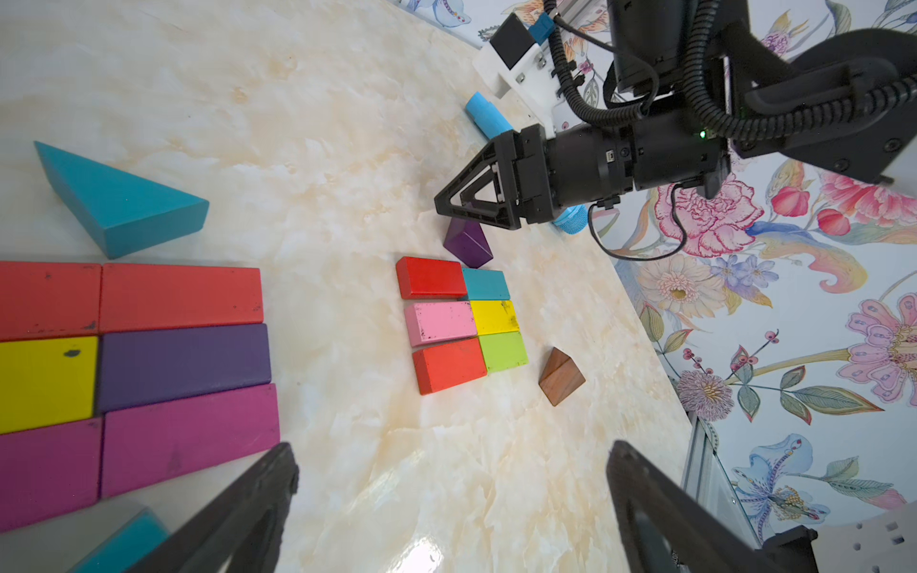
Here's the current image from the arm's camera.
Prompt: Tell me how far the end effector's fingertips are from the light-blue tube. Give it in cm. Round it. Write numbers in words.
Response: Forty-two centimetres.

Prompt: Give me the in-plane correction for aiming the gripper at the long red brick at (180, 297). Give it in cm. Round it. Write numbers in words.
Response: Thirteen centimetres to the left; one centimetre up.

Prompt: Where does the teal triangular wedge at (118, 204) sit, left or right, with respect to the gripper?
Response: Left.

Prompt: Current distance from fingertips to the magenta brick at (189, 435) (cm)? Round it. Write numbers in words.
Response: Twelve centimetres.

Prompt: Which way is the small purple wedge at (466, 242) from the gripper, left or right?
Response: Right.

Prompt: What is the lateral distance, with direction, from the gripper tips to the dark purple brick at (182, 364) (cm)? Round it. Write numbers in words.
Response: Twelve centimetres to the left.

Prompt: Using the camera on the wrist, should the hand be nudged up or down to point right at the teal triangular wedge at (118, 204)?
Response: Up.

